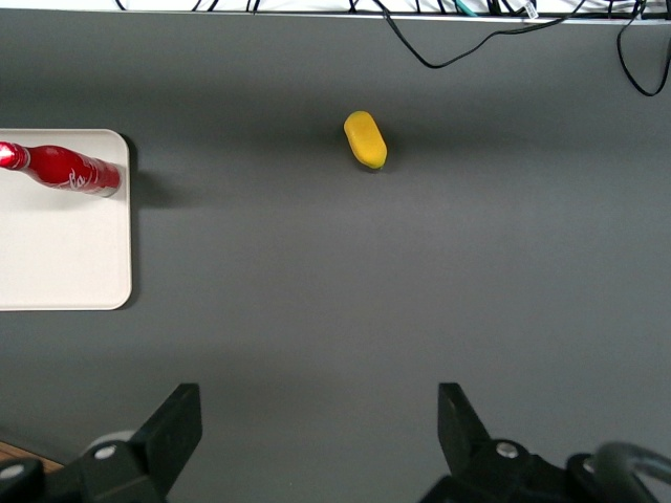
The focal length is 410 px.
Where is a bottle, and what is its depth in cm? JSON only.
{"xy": [64, 172], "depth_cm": 47.5}
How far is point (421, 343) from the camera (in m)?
0.629
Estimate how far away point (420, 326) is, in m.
0.628
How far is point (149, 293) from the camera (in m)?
0.607
